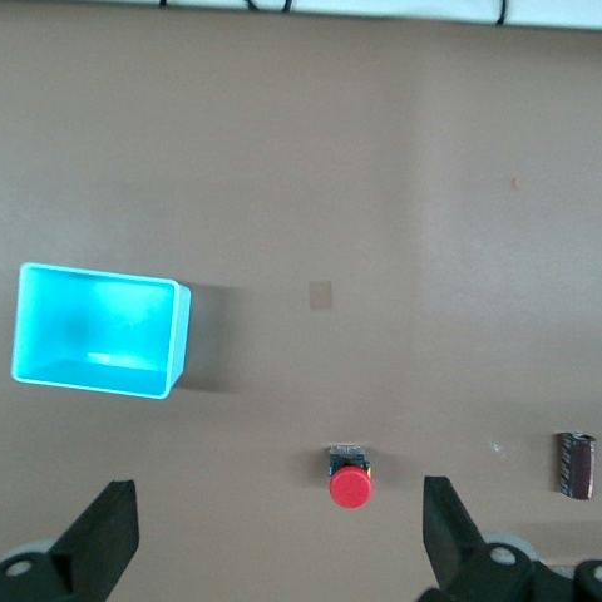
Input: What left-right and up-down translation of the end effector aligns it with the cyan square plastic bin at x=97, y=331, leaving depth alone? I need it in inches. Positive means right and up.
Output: (-8.5, 0.2)
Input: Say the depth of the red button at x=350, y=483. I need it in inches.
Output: 17.2
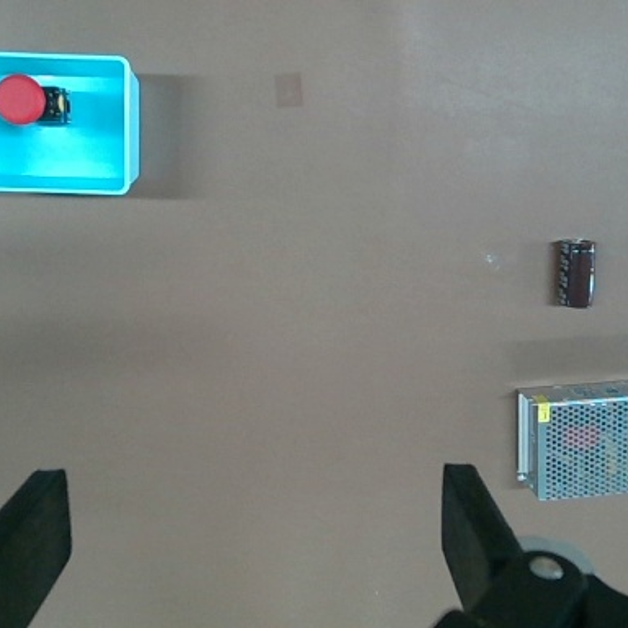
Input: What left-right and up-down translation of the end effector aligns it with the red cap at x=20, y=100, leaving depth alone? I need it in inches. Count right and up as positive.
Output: (-8.1, 5.6)
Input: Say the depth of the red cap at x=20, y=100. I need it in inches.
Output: 19.2
